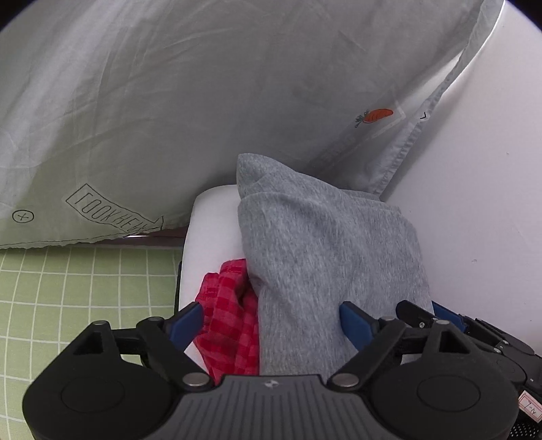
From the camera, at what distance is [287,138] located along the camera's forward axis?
0.249 m

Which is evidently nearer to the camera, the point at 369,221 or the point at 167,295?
the point at 369,221

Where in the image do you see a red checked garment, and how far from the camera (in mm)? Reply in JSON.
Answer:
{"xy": [230, 314], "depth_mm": 148}

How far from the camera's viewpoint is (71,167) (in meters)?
0.172

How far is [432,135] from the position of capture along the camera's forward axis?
25.4 cm

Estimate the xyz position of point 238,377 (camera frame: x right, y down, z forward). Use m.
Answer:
(-0.009, 0.035, 0.061)

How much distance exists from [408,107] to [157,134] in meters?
0.290

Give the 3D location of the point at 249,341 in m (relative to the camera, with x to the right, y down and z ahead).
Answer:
(-0.012, 0.056, 0.142)

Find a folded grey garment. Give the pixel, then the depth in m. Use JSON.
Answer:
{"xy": [325, 257], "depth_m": 0.146}

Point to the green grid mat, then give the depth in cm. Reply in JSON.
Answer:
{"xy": [67, 288], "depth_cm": 23.5}

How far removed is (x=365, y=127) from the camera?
0.270 meters

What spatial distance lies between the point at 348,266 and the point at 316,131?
172mm

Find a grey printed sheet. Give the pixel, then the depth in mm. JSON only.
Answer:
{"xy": [169, 101], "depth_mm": 170}

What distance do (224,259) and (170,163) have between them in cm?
11.2

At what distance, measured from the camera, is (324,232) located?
6.07 inches

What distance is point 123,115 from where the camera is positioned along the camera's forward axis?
162 mm

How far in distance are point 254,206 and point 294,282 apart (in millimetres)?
54

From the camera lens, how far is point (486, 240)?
20.3 cm

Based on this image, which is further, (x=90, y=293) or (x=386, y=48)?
(x=90, y=293)

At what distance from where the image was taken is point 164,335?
0.273 feet

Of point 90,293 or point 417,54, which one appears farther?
point 90,293
